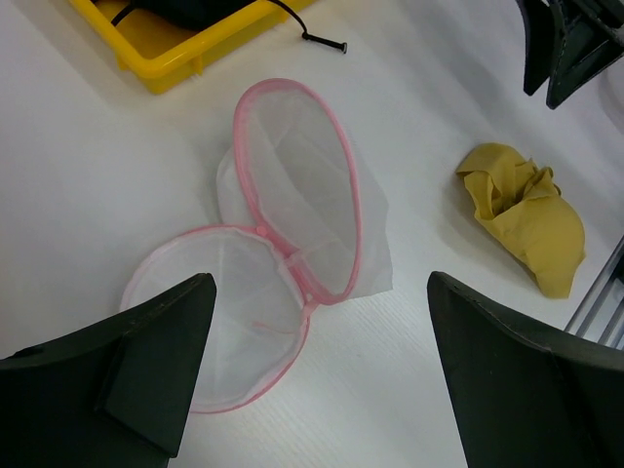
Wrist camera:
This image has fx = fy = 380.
The gripper's remaining advance to be level with the laundry bag at (x=299, y=243) is 0.137 m.
The gripper's remaining advance to be level with the yellow bin at (x=152, y=62) is 0.243 m.
The TCP must translate sideways to align with the laundry bag at (x=299, y=243), by 0.018 m left.
Horizontally, the yellow bin at (x=152, y=62) is offset from the gripper to the left.
